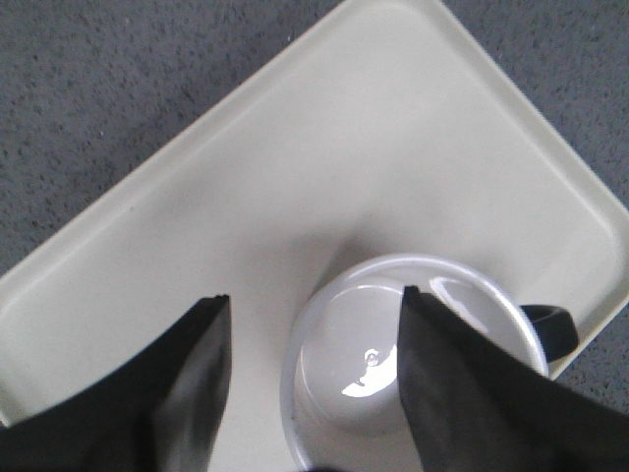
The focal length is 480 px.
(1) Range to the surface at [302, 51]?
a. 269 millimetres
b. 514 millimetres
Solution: a
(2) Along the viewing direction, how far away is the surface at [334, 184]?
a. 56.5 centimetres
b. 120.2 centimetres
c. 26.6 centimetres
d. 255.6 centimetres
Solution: c
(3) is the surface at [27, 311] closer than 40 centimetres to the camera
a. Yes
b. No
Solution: a
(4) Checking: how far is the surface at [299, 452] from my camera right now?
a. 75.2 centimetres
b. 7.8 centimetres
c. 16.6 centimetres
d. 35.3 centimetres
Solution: c
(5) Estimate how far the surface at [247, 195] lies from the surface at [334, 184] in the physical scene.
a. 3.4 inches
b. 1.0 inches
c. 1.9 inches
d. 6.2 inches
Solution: c
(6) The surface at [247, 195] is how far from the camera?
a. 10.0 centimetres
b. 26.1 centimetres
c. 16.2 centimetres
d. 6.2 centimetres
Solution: b
